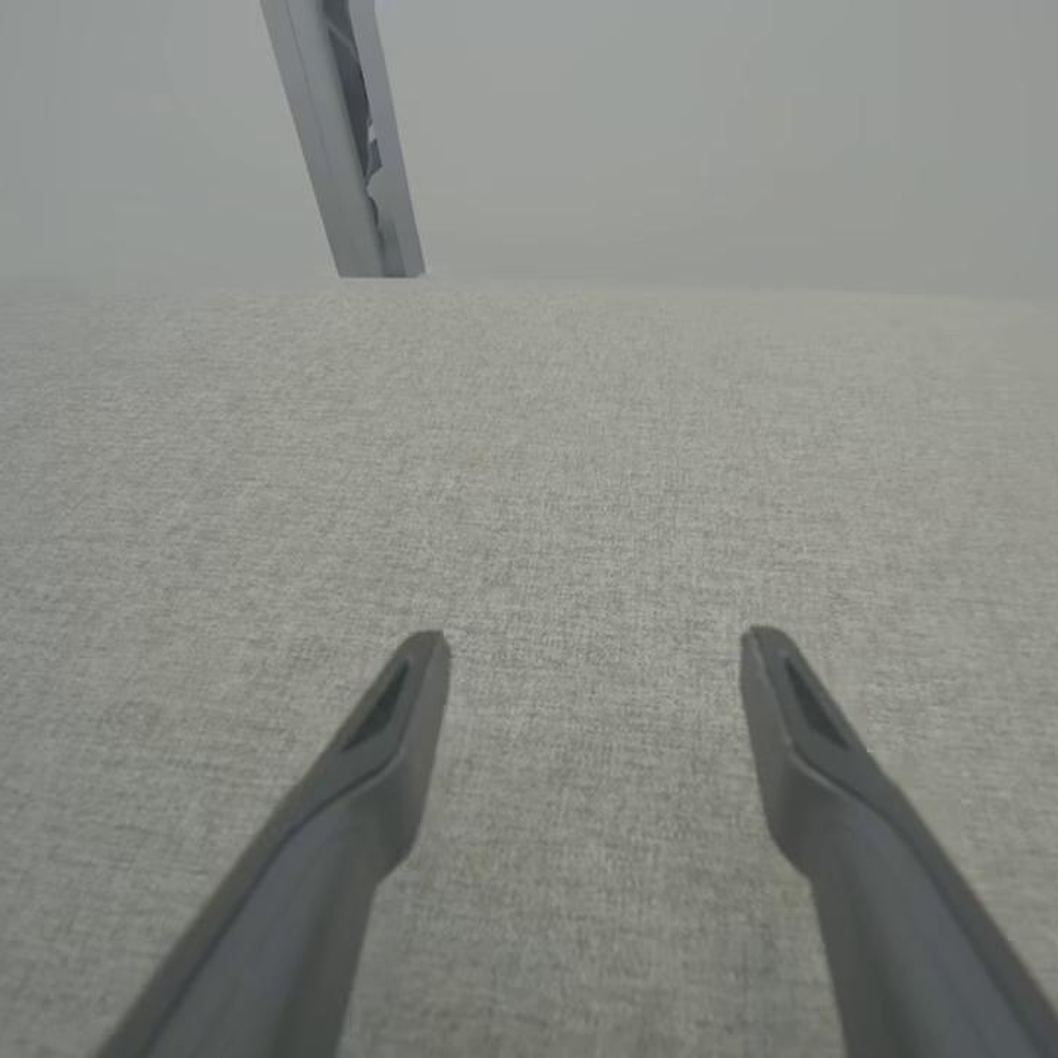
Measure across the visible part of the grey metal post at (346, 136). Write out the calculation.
Physical size: about 7.2 cm
Endpoints: (301, 145), (395, 127)
Apparent size = sqrt((395 - 301)^2 + (145 - 127)^2) = 96 px
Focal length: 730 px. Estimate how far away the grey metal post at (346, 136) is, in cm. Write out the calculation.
Depth = focal length * physical size / apparent size = 730 * 7.2 / 96 = 54.8 cm
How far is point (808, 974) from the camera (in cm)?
10.2
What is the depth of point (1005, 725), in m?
0.130
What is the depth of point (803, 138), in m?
0.485
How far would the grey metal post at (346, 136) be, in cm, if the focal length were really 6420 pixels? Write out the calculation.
Depth = focal length * physical size / apparent size = 6420 * 7.2 / 96 = 481.5 cm
